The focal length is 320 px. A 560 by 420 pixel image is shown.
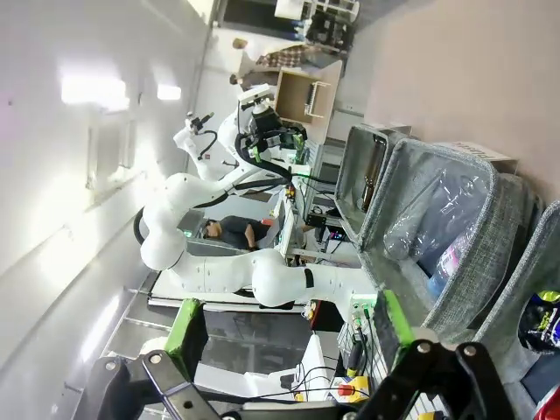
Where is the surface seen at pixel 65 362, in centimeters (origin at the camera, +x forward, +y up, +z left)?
(207.6, -126.8, 186.6)

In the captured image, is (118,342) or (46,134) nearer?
(46,134)

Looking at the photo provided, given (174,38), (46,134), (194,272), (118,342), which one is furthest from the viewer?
(174,38)

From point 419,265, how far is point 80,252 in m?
2.74

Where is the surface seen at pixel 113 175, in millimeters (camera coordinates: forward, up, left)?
(2854, 411, 1677)

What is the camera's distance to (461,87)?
0.45m

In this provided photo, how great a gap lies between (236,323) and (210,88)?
3567 millimetres

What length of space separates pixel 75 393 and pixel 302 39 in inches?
208.92

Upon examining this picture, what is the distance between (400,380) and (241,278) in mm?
862

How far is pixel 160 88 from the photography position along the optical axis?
360.4 centimetres

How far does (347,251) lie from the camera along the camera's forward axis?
2.74 meters

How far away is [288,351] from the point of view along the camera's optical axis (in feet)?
11.78

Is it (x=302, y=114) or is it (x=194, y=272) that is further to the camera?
(x=302, y=114)

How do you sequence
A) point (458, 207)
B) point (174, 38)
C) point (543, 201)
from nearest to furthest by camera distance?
1. point (543, 201)
2. point (458, 207)
3. point (174, 38)

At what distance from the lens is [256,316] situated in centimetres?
415.5

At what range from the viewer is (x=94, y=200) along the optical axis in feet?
8.38

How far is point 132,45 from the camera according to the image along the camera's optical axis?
2.61m

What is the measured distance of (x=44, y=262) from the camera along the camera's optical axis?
6.068 ft

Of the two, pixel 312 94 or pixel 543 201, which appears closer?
pixel 543 201

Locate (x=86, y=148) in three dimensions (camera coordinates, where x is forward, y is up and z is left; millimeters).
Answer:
(2260, 570, 1627)

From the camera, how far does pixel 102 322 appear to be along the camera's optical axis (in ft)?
9.40

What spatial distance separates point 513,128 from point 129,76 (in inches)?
130.66

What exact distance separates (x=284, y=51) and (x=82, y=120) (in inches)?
115.54
